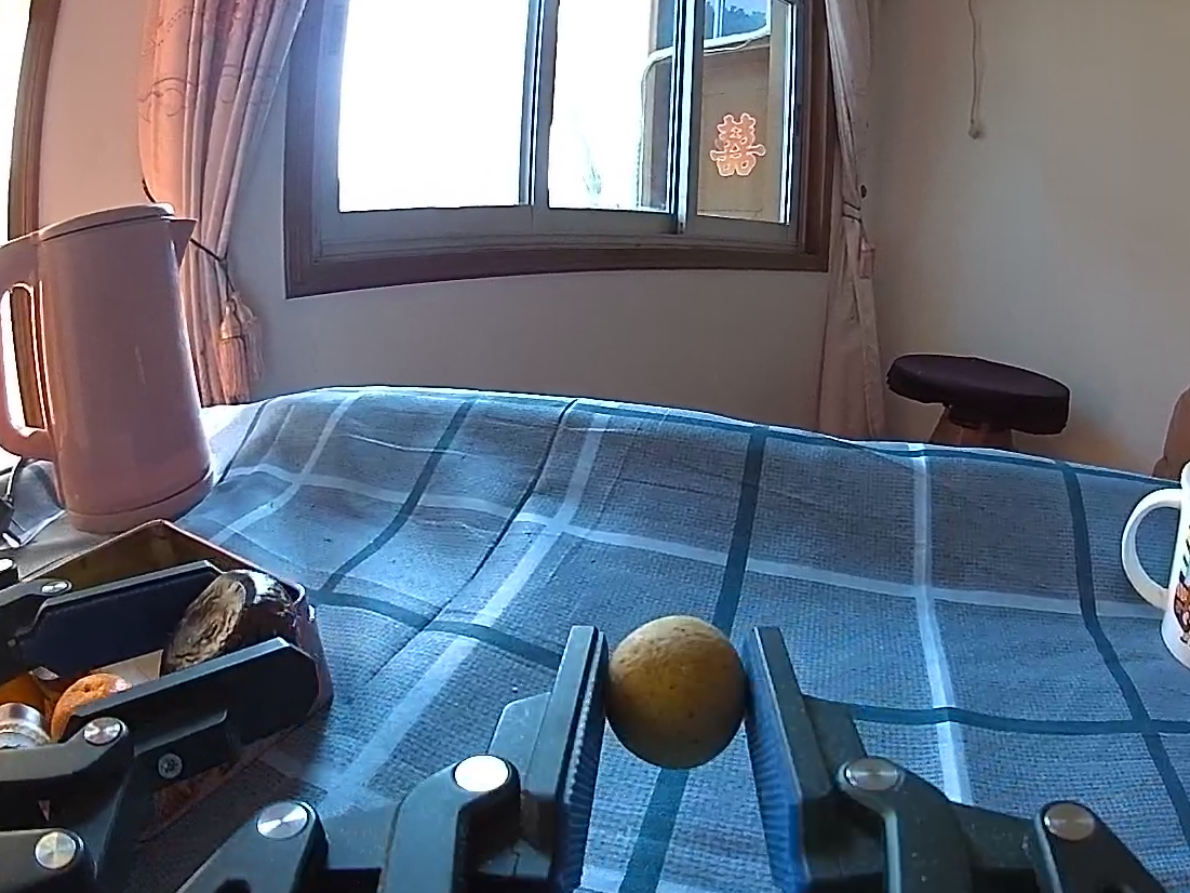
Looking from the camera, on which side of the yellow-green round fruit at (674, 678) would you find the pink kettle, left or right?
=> left
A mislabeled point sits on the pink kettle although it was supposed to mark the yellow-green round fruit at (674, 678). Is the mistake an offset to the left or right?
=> left
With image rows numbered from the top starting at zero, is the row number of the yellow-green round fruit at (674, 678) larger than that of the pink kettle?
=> yes
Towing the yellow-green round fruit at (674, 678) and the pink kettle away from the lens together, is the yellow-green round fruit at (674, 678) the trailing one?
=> yes
